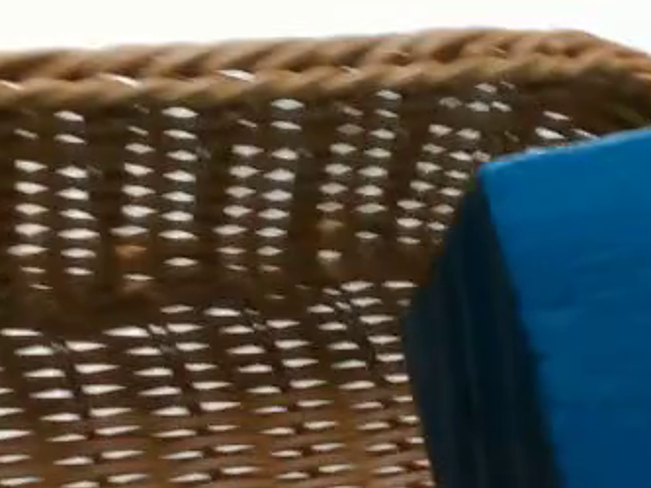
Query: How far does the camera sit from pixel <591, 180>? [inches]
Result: 3.8 in.
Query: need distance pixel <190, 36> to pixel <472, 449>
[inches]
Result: ~17.4 in
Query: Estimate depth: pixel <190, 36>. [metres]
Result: 0.533 m, roughly.
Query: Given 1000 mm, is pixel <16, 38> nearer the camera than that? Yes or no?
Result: yes
